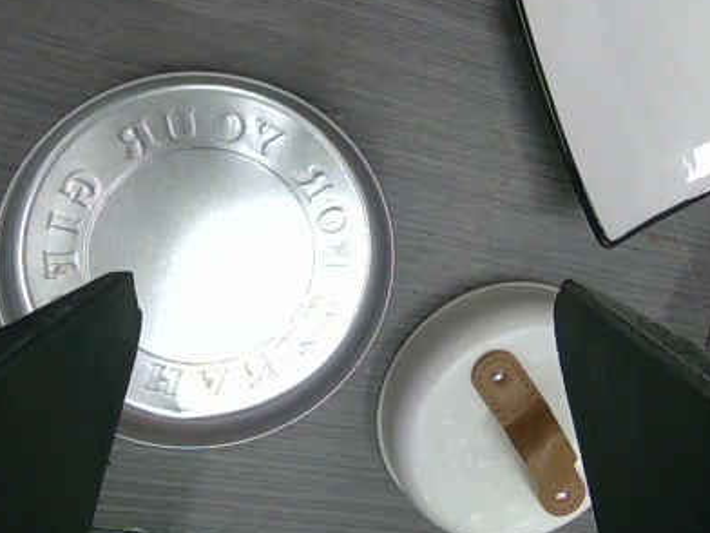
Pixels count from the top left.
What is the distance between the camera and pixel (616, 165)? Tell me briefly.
Approximately 263 millimeters.

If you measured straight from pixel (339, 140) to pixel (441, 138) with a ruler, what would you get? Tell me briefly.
They're about 40 millimeters apart.

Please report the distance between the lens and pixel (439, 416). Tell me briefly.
274 millimeters from the camera.

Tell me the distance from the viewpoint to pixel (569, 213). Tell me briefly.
The depth is 288 millimeters.

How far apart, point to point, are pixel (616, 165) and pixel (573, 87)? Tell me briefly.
roughly 34 millimeters

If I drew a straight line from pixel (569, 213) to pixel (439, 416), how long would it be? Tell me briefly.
Estimated: 97 millimeters.

